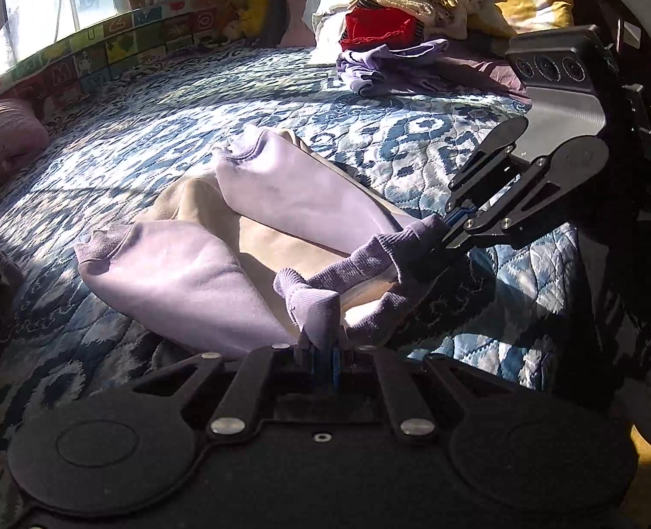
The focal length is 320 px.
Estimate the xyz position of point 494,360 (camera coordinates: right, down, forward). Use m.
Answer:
(0.125, 0.072, 0.206)

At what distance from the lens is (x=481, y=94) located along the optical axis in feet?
2.079

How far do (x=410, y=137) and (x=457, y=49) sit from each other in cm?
53.6

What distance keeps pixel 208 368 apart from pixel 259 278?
0.180 m

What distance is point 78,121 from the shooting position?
913 mm

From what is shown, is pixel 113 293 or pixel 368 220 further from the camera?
pixel 368 220

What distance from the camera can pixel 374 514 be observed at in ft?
0.124

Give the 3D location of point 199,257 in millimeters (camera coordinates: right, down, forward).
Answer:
(-95, -5, 229)

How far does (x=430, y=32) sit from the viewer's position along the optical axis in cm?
68.6

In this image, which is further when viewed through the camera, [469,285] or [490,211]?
[469,285]

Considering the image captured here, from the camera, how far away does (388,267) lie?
0.199 metres

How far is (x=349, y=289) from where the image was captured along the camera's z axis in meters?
0.198

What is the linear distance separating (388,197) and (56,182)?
0.699m

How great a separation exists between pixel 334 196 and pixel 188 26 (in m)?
1.765

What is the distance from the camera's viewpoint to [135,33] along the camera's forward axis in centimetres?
109.7

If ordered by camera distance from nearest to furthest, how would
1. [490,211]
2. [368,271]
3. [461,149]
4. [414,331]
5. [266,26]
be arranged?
[490,211]
[368,271]
[414,331]
[461,149]
[266,26]

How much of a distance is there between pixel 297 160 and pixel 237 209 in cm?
8.2

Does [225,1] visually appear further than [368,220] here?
Yes

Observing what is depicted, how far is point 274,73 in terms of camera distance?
0.837 meters

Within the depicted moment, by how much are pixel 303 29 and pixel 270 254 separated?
134.6 centimetres

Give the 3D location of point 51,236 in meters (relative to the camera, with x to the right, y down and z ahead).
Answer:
(-0.421, -0.040, 0.359)

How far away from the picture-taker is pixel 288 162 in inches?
12.99

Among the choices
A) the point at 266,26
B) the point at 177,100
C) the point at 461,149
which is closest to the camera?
the point at 461,149
